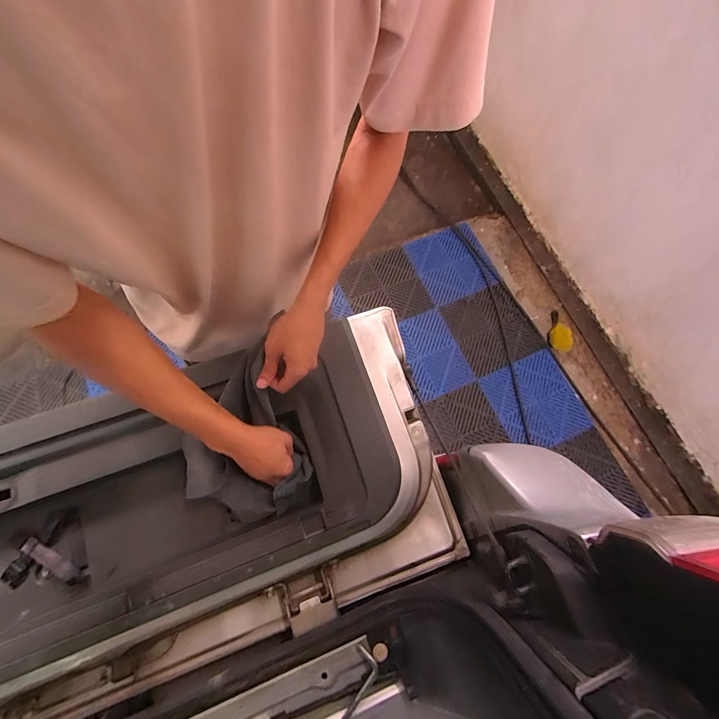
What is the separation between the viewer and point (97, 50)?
0.172m

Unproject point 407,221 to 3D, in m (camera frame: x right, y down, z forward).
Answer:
(0.273, -0.793, 1.803)

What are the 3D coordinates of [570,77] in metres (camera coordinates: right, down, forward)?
(0.893, -1.195, 1.332)

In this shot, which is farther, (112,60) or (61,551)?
(61,551)

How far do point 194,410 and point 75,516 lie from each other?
1.066ft

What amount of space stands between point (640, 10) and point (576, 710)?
6.083ft

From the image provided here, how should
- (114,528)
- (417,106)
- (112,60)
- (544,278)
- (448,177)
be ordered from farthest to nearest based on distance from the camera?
(448,177)
(544,278)
(114,528)
(417,106)
(112,60)

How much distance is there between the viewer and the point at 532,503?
0.375 metres

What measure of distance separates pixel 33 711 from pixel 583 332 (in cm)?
199.1

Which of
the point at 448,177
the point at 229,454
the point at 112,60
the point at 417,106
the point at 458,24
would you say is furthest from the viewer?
the point at 448,177

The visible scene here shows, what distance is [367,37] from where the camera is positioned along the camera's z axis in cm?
23.2

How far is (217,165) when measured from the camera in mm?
261

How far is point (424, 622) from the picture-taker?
1.398ft

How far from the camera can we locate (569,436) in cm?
139.0

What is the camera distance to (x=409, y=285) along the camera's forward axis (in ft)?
5.177

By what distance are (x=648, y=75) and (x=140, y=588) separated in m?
1.920

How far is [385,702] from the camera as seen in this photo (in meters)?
0.429

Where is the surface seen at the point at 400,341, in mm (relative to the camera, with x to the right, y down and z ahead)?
(76, -34, 585)

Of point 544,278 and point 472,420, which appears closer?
point 472,420

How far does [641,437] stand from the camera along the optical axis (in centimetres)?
140.5

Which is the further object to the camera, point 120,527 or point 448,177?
point 448,177

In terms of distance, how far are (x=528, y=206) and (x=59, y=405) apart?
94.76 inches

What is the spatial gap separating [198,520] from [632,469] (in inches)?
66.37
